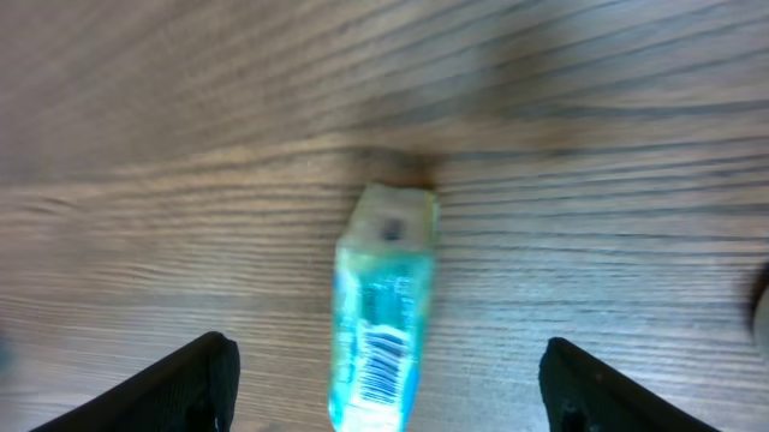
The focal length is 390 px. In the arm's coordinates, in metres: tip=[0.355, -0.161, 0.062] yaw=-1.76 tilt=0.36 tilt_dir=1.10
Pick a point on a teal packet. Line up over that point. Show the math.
Teal packet: pixel (386, 245)
Spot straight below the gripper: (408, 306)
Offset right in the picture: about -0.008 m
Offset up in the picture: about 0.018 m
Picture right, in the arm's axes = (cos(yaw), sin(yaw)) = (cos(-1.76), sin(-1.76)) = (-0.188, -0.982)
Picture up, in the arm's axes = (-sin(yaw), cos(yaw)) = (0.982, -0.188)
Move = offset right * picture right + offset up * picture up = -0.008 * (-0.188, -0.982) + 0.018 * (0.982, -0.188) = (0.019, 0.004) m
Target = tip + move = (0.355, -0.161) + (0.019, 0.004) = (0.374, -0.157) m
Distance to move = sqrt(0.019^2 + 0.004^2) = 0.019 m
Lined up already (within 0.02 m)? 0.019 < 0.02, so yes
